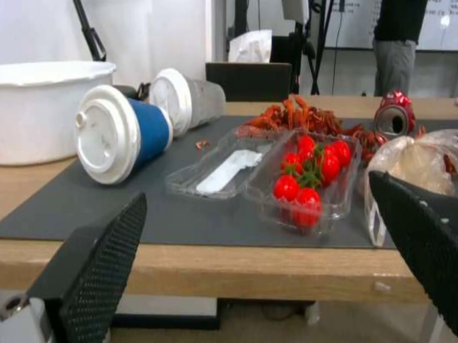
Can I get the width of the white lid located at [107, 130]? I need it in centimeters. 8.0 centimeters
Camera distance of the white lid located at [107, 130]? I need it in centimeters. 31.1 centimeters
